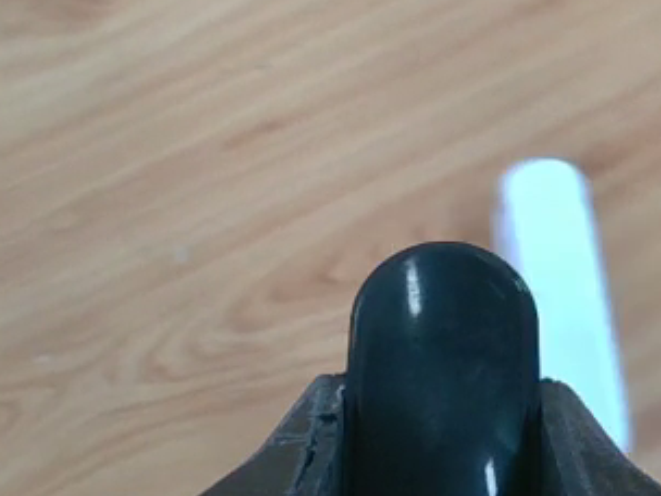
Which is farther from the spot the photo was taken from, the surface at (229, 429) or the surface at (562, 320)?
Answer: the surface at (229, 429)
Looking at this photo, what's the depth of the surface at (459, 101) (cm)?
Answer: 38.1 centimetres
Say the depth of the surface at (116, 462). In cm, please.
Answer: 35.4 centimetres
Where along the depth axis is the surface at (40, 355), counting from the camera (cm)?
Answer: 37.1 centimetres
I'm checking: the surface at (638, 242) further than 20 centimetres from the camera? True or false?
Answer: true
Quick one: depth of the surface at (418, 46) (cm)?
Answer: 39.1 centimetres
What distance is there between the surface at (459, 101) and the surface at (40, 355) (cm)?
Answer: 19.0 centimetres
